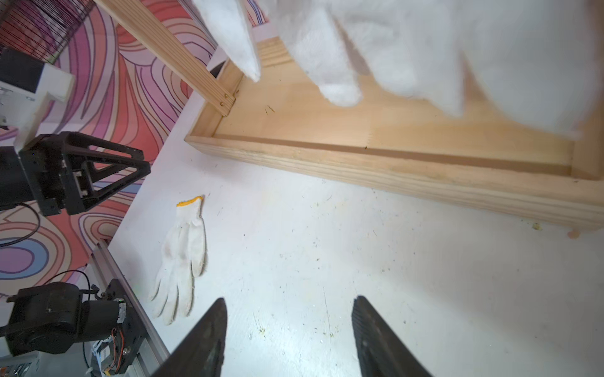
Seen from the camera, the spot at x=124, y=102 lies at a depth of 0.610 meters.
The Euclidean distance from the spot at x=294, y=291 to the spot at x=124, y=102 measures 0.692 meters.
Of the spot at x=294, y=291 and the spot at x=80, y=268, the more remote from the camera is the spot at x=80, y=268.
Seen from the camera, the spot at x=503, y=158 lies at a depth of 0.204 meters.
The Euclidean distance from the spot at x=534, y=159 to the spot at x=515, y=257 measures 0.086 meters.
The direct distance between the spot at x=340, y=296 and the spot at x=80, y=268 works out to 0.759 meters.
The spot at x=340, y=296 sits 0.236 meters from the camera.
